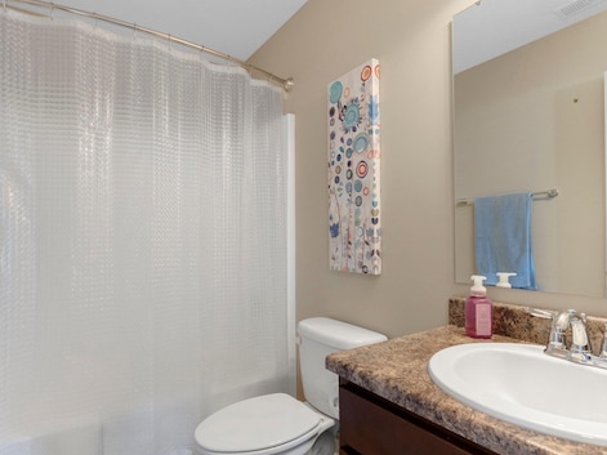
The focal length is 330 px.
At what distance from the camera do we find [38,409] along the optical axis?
1.27 metres

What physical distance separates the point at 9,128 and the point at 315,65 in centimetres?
137

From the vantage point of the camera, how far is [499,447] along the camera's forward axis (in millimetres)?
493

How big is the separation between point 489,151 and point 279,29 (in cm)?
157

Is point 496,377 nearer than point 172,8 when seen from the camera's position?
Yes

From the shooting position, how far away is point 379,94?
140 centimetres

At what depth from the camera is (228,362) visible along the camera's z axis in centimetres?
172

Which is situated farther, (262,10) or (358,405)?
(262,10)

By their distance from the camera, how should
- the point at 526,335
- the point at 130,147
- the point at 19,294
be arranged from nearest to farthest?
the point at 526,335 → the point at 19,294 → the point at 130,147

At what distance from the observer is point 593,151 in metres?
0.84

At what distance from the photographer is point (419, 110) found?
48.9 inches

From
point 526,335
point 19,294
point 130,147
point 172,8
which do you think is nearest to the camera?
point 526,335

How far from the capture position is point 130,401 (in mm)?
1437

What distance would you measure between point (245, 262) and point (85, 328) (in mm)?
762

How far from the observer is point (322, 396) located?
1.43 metres

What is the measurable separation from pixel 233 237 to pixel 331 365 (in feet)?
3.54

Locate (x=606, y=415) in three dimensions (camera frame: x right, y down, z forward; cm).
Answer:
(61, 38, 67)

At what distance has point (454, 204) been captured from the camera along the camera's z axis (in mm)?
1128

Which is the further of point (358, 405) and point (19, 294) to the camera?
point (19, 294)

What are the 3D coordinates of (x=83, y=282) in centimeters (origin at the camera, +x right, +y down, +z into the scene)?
(-90, 23, 135)

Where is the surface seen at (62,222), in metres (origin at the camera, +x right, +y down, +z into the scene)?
(-0.96, -0.02, 1.31)

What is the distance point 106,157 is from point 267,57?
1.28 meters

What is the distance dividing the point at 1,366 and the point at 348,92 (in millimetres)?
1754
